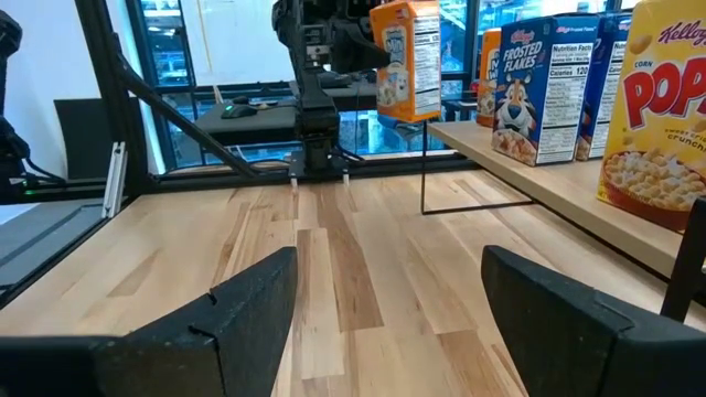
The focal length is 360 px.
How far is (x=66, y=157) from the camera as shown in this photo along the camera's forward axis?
300.6 cm

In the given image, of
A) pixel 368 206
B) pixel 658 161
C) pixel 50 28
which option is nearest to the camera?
pixel 658 161

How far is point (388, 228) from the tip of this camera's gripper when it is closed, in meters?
0.434

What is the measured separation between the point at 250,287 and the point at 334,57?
1.382 ft

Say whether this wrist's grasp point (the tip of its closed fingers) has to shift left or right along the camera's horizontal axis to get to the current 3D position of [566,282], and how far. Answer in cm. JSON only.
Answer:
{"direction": "right", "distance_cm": 3.5}

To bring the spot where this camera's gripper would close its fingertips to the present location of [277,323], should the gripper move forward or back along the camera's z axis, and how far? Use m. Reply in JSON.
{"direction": "back", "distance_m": 0.022}

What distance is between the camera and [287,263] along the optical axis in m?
0.094

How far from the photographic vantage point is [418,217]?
0.576 metres

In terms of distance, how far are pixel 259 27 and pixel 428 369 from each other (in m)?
3.165

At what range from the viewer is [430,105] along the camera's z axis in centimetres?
39.4

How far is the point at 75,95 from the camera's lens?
9.636ft

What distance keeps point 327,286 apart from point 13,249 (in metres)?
0.474

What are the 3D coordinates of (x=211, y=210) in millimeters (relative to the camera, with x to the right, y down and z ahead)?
(-263, 19, 630)

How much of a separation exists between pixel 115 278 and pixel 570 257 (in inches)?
22.40

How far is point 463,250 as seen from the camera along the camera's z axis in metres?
0.475

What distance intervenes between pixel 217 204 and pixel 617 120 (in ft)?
1.984

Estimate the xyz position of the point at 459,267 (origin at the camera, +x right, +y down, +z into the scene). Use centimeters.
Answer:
(12.2, 8.4, 43.8)

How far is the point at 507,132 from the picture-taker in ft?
1.137

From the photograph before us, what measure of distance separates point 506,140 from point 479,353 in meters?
0.200

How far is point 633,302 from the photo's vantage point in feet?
1.198

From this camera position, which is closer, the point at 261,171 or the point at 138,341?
the point at 138,341

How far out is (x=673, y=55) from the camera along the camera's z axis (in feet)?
0.608

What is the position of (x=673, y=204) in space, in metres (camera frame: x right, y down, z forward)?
(0.171, 0.003, 0.193)

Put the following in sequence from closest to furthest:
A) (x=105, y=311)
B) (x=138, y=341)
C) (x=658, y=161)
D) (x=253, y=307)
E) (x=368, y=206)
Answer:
(x=138, y=341) < (x=253, y=307) < (x=658, y=161) < (x=105, y=311) < (x=368, y=206)

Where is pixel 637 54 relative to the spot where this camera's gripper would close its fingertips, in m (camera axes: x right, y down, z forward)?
(0.149, -0.102, 0.094)

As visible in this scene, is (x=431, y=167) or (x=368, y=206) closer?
(x=368, y=206)

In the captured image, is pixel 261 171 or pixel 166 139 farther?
pixel 166 139
